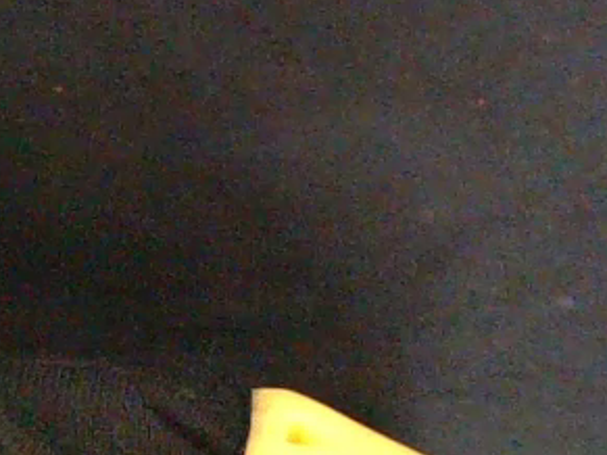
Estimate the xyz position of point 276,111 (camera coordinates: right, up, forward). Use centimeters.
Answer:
(-0.5, 1.9, 13.2)

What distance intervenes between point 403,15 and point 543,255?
46 mm

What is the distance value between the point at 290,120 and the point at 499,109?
0.109ft

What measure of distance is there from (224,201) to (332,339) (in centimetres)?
3.0

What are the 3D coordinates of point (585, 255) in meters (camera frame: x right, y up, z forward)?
(0.046, -0.004, 0.140)

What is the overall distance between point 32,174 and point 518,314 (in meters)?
0.09

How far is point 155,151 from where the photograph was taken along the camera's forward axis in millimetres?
132

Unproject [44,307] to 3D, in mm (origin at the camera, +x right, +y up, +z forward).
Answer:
(-44, -14, 139)

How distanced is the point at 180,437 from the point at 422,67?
7.3cm

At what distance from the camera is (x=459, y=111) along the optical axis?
0.437 ft

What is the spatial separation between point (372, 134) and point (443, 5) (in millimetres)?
23

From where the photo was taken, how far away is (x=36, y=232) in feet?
0.44

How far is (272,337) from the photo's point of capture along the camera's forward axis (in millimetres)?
142

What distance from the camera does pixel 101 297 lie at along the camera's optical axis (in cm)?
13.8

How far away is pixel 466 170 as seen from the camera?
136 millimetres

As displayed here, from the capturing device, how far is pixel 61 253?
0.447ft

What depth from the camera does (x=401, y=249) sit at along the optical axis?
14.0cm

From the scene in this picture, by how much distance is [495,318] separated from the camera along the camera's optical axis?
144 millimetres
